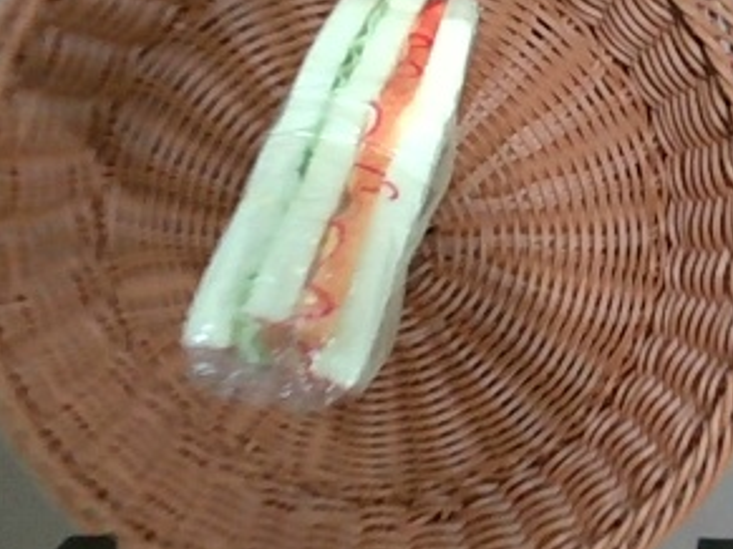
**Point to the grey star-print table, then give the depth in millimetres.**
I can't see the grey star-print table here.

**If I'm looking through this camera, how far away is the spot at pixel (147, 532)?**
375 millimetres

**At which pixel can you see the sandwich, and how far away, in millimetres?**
(333, 195), 286 millimetres

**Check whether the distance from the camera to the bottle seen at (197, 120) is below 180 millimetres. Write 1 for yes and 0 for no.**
I can't tell, because I don't see any bottle.

